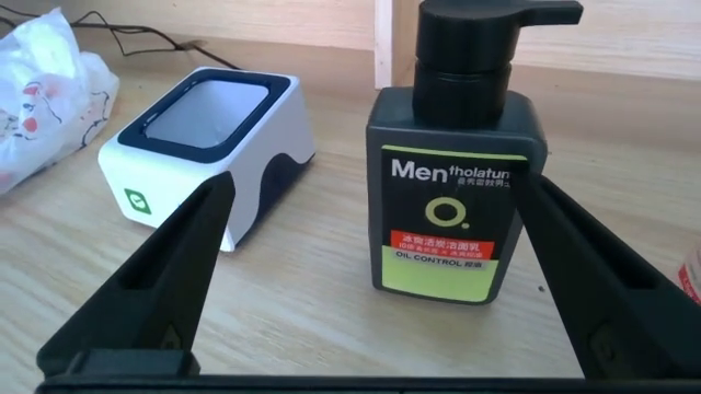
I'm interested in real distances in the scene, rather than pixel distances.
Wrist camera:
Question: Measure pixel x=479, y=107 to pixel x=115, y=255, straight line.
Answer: 22.9cm

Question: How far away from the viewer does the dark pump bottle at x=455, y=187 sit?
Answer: 13.2cm

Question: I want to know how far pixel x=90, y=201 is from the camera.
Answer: 26.5cm

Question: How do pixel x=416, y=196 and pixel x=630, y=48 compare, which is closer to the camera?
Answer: pixel x=416, y=196

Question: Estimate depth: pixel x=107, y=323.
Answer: 6.7cm

